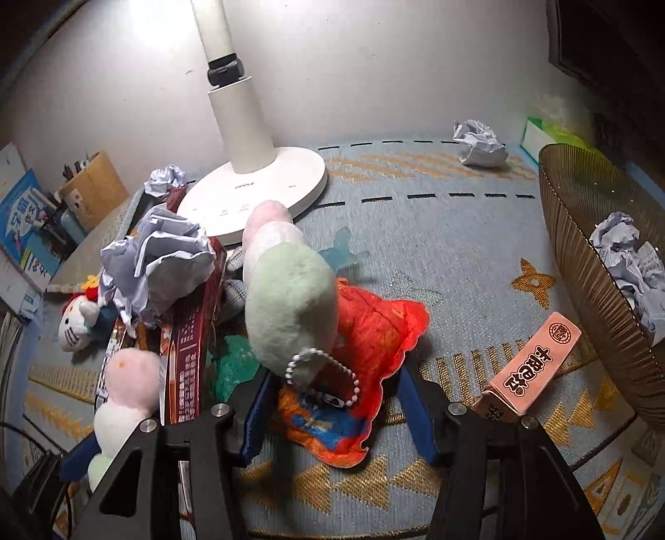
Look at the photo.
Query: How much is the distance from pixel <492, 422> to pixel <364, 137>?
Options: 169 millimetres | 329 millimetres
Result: 329 millimetres
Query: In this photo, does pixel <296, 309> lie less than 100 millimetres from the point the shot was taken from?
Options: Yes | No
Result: Yes
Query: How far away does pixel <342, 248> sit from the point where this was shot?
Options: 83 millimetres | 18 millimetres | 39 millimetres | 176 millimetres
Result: 176 millimetres
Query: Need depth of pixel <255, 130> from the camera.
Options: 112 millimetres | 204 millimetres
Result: 204 millimetres
